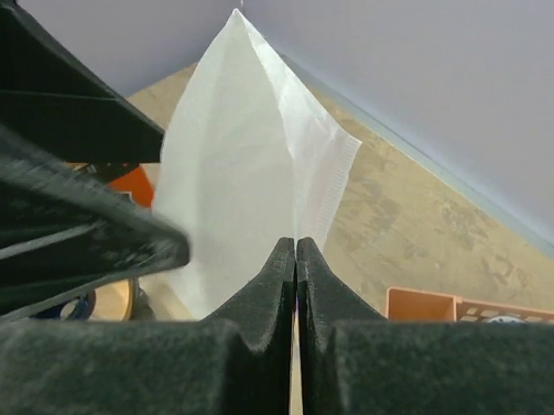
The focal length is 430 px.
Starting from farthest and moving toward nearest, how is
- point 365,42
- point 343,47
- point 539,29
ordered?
1. point 343,47
2. point 365,42
3. point 539,29

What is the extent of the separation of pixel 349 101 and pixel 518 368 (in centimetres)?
68.2

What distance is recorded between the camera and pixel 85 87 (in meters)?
0.18

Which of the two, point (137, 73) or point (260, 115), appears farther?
point (137, 73)

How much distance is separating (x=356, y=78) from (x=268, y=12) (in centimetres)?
21.4

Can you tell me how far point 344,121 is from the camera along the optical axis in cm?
65.7

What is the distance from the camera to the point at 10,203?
4.51 inches

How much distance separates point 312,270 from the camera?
0.11 meters

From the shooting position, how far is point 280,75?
15.0cm

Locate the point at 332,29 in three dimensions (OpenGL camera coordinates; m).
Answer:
(0.083, 0.268, -0.641)

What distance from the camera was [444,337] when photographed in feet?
0.11

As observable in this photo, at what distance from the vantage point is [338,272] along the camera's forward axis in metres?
0.51

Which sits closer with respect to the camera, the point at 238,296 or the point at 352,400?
the point at 352,400

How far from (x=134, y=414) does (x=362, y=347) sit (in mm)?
17

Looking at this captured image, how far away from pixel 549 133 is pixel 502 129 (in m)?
0.05

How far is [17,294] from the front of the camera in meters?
0.13

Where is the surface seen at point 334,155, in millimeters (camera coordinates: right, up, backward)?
(21, 19, -156)

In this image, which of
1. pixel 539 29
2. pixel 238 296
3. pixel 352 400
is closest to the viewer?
pixel 352 400

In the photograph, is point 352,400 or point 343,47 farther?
point 343,47

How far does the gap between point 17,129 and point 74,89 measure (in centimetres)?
2.9

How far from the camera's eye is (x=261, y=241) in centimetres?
15.9

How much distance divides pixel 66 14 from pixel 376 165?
1.586 feet

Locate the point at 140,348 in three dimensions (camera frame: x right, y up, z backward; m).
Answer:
(-0.010, -0.011, -0.034)
